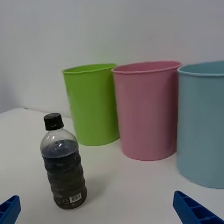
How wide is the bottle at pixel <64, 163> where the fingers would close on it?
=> 0.066 meters.
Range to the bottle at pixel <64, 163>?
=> 0.358 meters.
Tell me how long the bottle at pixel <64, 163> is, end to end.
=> 0.186 meters.
